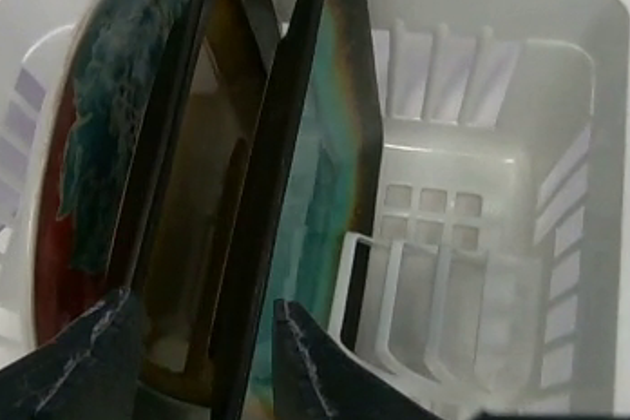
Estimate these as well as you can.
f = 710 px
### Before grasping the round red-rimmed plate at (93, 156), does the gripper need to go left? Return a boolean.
true

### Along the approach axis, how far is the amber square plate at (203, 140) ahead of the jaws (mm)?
around 107 millimeters

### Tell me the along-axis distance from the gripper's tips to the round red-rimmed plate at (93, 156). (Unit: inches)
around 3.7 inches

